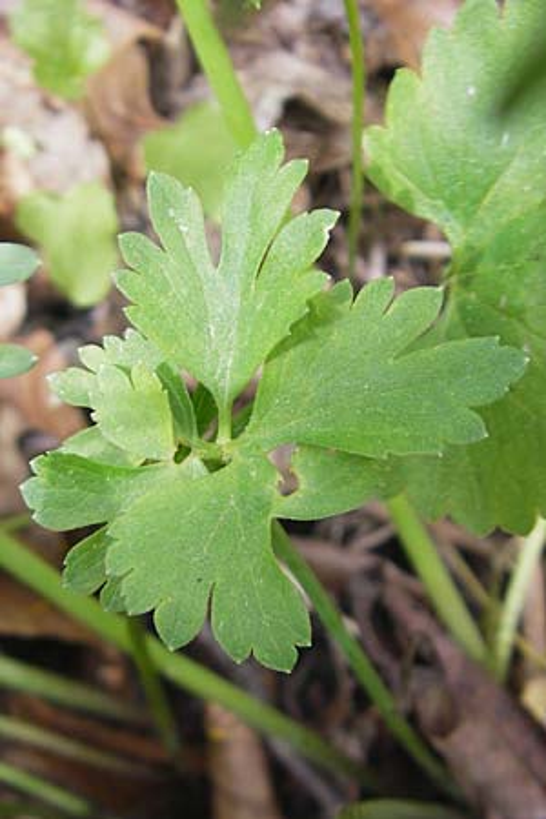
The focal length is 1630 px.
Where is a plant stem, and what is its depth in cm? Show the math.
Pixel: (357, 657)
Endpoints: (273, 523), (448, 792)
Size in pixels = sqrt((448 - 273)**2 + (792 - 523)**2) = 321 px
Physical size ~ 3.6 cm
Distance = focal length * physical size / size in pixels = 1630 * 3.6 / 321 = 18.3 cm
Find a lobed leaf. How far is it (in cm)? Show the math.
Pixel: (242, 277)
Endpoints: (181, 364), (279, 135)
Size in pixels = sqrt((279 - 181)**2 + (364 - 135)**2) = 249 px
Physical size ~ 2.4 cm
Distance = focal length * physical size / size in pixels = 1630 * 2.4 / 249 = 15.7 cm
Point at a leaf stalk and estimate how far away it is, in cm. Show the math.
Pixel: (437, 579)
Endpoints: (394, 499), (486, 665)
Size in pixels = sqrt((486 - 394)**2 + (665 - 499)**2) = 190 px
Physical size ~ 2.4 cm
Distance = focal length * physical size / size in pixels = 1630 * 2.4 / 190 = 20.6 cm
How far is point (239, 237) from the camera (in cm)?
15.4
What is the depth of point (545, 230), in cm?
16.0
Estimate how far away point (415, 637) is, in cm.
22.1
